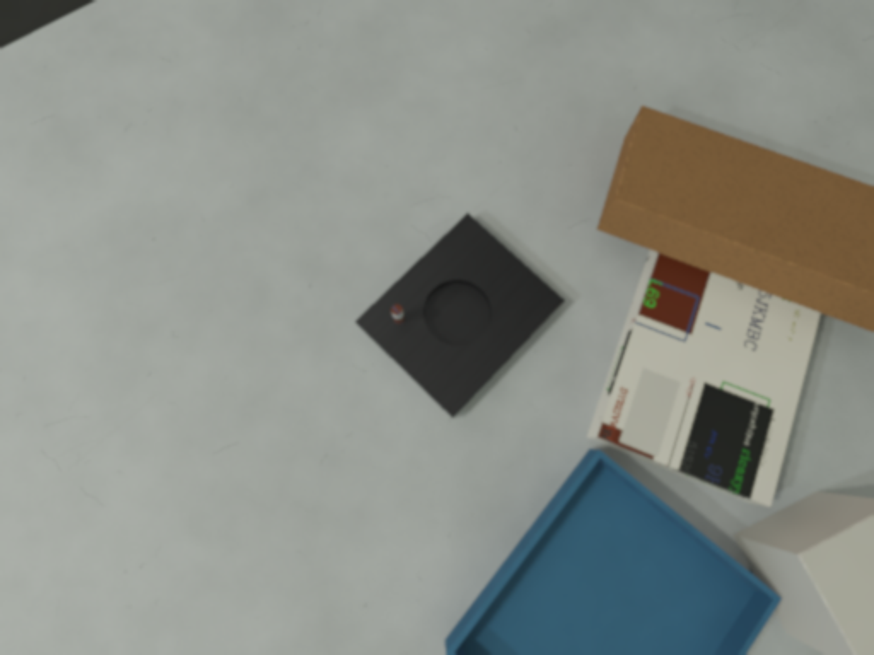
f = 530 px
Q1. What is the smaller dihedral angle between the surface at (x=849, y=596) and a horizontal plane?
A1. 0 degrees

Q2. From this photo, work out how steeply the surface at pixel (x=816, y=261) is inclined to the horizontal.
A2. 16 degrees

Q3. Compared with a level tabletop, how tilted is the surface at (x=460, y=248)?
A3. 0 degrees

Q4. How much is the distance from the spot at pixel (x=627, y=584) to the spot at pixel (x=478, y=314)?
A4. 14.4 cm

